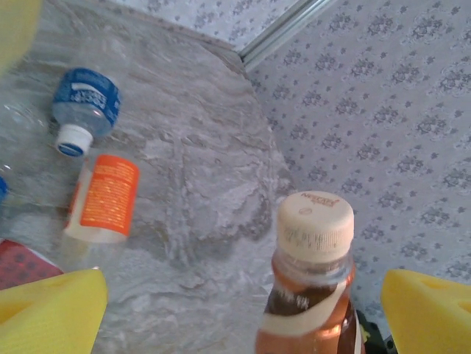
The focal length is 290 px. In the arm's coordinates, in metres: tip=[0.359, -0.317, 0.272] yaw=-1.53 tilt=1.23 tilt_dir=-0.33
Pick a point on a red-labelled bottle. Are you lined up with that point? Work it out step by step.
Red-labelled bottle: pixel (22, 265)
Going straight down, the gripper lands at: (26, 344)
Offset right in the image ≈ -0.035 m
Offset up in the image ≈ 0.040 m
Image right, in the arm's axes = (cos(yaw), sin(yaw)) = (cos(-1.53), sin(-1.53)) = (0.041, -0.999)
Image up, in the arm's axes = (-sin(yaw), cos(yaw)) = (0.999, 0.041)
Move = offset right × image right + offset up × image up = -0.035 × (0.041, -0.999) + 0.040 × (0.999, 0.041) = (0.039, 0.037) m
Goal = tip + move = (0.359, -0.317) + (0.039, 0.037) = (0.398, -0.280) m
Length of the move = √(0.039² + 0.037²) = 0.054 m
Lined up (within 0.02 m)? 0.054 ≥ 0.02, so no
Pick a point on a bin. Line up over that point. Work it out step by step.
Bin: pixel (15, 22)
Going straight down, the gripper lands at: (26, 344)
Offset right in the image ≈ -0.094 m
Offset up in the image ≈ 0.101 m
Image right, in the arm's axes = (cos(yaw), sin(yaw)) = (cos(-1.53), sin(-1.53)) = (0.041, -0.999)
Image up, in the arm's axes = (-sin(yaw), cos(yaw)) = (0.999, 0.041)
Move = offset right × image right + offset up × image up = -0.094 × (0.041, -0.999) + 0.101 × (0.999, 0.041) = (0.097, 0.098) m
Goal = tip + move = (0.359, -0.317) + (0.097, 0.098) = (0.456, -0.219) m
Length of the move = √(0.097² + 0.098²) = 0.138 m
Lined up before the move (within 0.02 m)? 0.138 ≥ 0.02, so no
